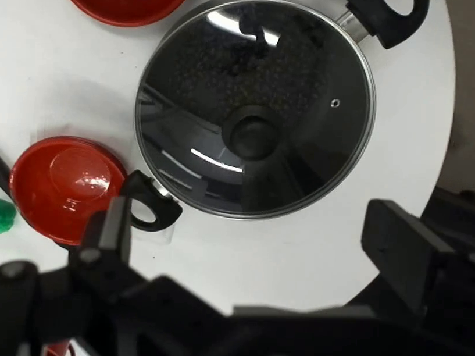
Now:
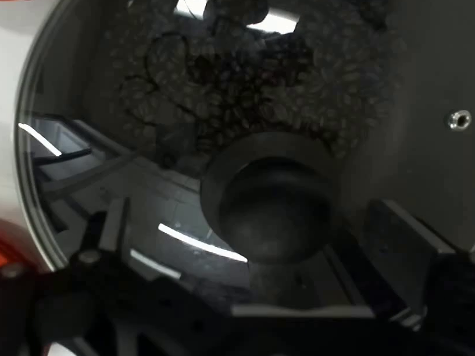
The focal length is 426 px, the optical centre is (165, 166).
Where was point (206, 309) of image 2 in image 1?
on the gripper
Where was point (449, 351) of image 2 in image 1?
on the gripper
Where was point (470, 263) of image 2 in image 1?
on the gripper
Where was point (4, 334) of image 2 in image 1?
on the gripper
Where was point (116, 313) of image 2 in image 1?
on the gripper
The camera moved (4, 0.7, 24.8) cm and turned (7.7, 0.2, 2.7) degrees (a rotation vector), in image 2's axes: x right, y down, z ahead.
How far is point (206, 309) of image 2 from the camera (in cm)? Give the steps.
In image 1: it moves with the camera, so can't triangulate
Depth by eye ≈ 9.0 cm
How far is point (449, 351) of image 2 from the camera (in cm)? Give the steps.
In image 1: it moves with the camera, so can't triangulate
Depth by eye ≈ 7.7 cm
